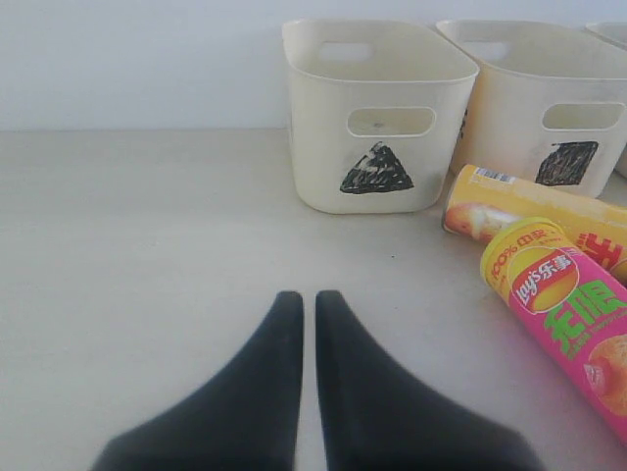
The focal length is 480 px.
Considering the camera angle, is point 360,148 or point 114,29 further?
point 114,29

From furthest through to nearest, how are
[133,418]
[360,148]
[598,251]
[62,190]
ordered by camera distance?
[62,190] > [360,148] > [598,251] > [133,418]

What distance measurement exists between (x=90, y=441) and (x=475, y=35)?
0.621 metres

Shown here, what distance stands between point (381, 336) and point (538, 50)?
0.489 metres

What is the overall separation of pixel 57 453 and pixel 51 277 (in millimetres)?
169

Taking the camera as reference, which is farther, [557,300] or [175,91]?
[175,91]

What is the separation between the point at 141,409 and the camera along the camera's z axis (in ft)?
1.008

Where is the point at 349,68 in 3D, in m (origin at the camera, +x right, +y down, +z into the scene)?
(0.051, -0.196, 0.654)

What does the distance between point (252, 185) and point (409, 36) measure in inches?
10.91

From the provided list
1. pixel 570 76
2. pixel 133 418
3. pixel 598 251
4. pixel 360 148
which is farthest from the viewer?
pixel 570 76

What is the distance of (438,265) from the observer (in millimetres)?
436

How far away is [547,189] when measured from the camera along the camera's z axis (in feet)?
1.382

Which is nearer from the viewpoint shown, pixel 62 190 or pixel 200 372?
pixel 200 372

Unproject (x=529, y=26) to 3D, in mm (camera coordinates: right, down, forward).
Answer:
(288, -246, 645)

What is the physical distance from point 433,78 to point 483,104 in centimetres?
9.1

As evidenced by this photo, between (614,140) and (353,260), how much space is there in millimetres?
291

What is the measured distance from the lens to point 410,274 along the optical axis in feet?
1.393

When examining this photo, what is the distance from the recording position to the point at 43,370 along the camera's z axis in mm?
330

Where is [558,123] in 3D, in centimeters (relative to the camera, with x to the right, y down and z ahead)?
(24.5, -8.9, 48.3)

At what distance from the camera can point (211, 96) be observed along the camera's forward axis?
0.657 m

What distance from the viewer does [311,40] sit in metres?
0.620

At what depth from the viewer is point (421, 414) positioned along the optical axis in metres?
0.069

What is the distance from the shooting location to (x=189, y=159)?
23.59 inches
